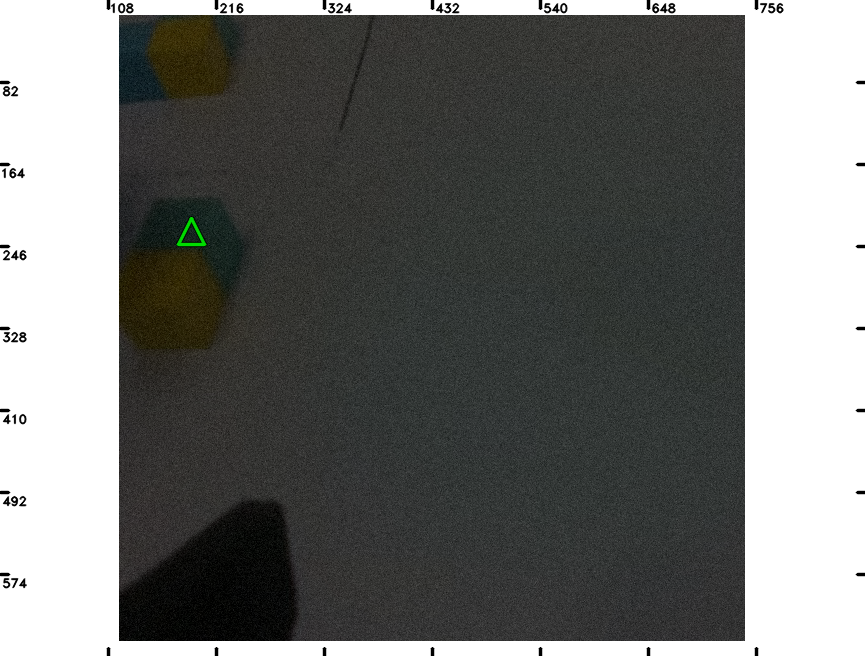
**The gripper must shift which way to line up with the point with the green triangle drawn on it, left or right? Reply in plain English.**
From what I can see, left.

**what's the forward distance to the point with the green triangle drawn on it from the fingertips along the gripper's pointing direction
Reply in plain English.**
About 0.264 m along the axis.

